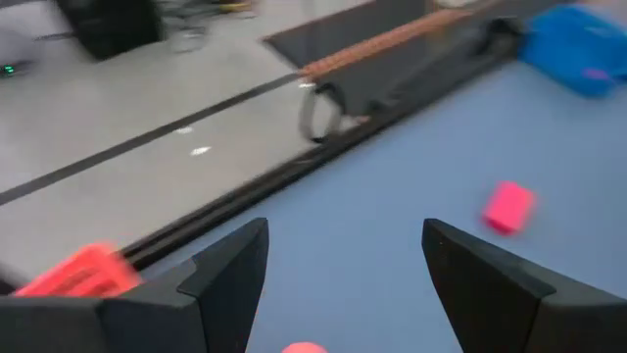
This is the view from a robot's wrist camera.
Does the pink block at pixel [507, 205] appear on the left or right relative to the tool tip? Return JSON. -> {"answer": "right"}
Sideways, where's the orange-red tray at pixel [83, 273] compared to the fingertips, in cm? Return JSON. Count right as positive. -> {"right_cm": -19.0}
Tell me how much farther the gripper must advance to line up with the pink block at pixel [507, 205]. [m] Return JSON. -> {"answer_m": 0.211}
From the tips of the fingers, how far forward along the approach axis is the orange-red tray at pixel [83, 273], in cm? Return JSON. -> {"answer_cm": 10.5}
